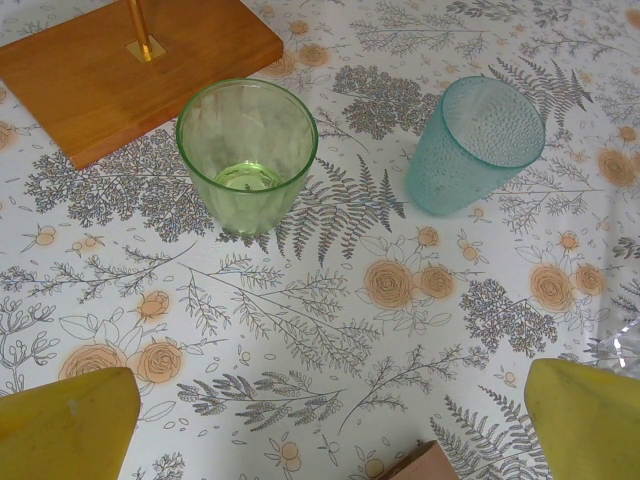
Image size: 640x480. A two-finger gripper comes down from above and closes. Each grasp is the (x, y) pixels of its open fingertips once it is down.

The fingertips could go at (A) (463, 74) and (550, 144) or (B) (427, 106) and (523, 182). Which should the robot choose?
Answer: B

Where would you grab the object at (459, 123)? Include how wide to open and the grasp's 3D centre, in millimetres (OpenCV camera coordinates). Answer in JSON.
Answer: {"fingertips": [[425, 106], [522, 184]], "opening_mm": 90, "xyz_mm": [110, -70, 284]}

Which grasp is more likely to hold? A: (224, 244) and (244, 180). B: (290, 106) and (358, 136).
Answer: A

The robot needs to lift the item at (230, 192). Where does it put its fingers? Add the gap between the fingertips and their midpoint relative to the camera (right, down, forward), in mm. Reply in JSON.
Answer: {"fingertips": [[175, 156], [308, 200]], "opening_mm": 90, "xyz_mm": [-52, -40, 252]}

